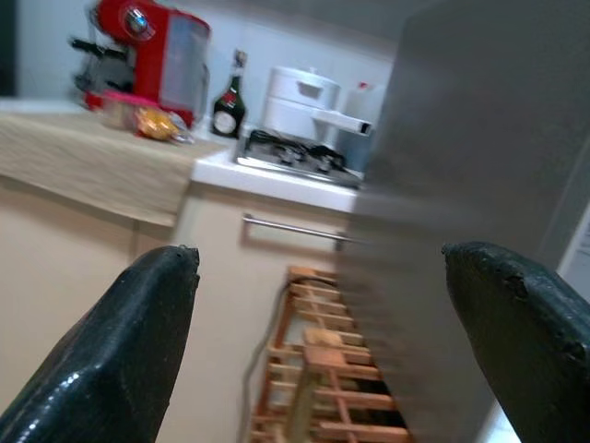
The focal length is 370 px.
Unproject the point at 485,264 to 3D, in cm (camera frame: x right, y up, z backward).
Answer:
(4.3, -1.0, -8.2)

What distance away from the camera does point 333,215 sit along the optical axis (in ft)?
2.291

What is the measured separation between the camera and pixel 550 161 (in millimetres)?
271

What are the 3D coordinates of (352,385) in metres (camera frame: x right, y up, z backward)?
(0.071, -0.202, -0.457)

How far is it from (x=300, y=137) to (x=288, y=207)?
32.8 centimetres

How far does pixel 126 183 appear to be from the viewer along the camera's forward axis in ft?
1.996

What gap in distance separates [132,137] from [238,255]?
289mm

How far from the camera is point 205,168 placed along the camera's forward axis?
63.0cm

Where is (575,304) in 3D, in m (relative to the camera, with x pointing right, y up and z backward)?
(0.049, -0.014, -0.065)

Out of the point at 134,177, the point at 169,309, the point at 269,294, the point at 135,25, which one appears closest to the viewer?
the point at 169,309

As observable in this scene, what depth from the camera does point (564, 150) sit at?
0.262m

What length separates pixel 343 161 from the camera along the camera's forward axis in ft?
2.993

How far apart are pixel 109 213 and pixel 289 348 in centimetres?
42.7

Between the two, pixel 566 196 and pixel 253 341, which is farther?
pixel 253 341

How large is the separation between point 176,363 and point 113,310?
27mm

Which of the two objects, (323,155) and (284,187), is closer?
(284,187)

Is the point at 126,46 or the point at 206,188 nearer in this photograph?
the point at 206,188

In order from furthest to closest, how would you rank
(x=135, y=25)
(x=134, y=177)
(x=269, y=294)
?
(x=135, y=25)
(x=269, y=294)
(x=134, y=177)

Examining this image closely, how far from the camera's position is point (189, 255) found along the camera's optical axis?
3.63 inches

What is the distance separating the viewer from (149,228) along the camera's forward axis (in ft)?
2.172

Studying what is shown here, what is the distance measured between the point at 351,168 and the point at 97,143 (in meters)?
0.671

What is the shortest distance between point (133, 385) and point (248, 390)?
0.822 metres

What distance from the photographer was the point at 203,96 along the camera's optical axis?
1.056 meters
